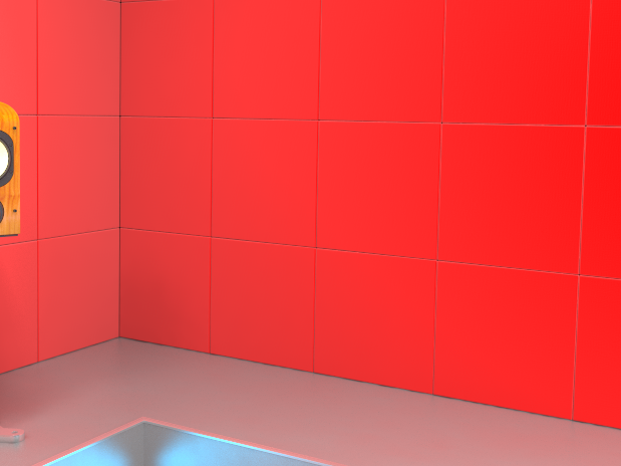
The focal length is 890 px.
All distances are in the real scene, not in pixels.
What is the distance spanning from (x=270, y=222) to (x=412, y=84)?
32.0 inches

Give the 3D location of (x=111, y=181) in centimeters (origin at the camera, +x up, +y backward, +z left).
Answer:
(23, -390, 88)

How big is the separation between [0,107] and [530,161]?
1749 millimetres

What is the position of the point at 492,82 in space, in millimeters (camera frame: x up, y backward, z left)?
(523, -3104, -632)

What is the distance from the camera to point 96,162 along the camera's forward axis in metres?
3.80

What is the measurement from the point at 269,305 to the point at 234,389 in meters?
0.43

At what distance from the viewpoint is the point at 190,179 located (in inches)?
148

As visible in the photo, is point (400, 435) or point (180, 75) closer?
point (400, 435)

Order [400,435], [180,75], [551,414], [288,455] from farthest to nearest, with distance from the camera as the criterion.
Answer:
[180,75] > [551,414] > [400,435] > [288,455]

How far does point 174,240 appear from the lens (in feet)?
12.6

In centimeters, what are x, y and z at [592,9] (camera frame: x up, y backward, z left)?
(73, -292, -92)

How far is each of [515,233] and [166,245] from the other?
153cm

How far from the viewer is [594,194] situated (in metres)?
2.98

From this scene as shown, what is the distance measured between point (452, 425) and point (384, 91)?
47.7 inches

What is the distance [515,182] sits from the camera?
3105 millimetres

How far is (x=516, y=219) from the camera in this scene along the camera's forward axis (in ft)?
10.2

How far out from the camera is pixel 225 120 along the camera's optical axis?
365 centimetres

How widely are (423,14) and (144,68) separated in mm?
1294

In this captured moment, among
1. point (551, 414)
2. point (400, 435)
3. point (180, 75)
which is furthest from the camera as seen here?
point (180, 75)

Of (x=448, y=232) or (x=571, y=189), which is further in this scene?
(x=448, y=232)

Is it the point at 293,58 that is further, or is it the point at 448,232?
the point at 293,58

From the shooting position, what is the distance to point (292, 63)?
3469 mm

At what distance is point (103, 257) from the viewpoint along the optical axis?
390 centimetres
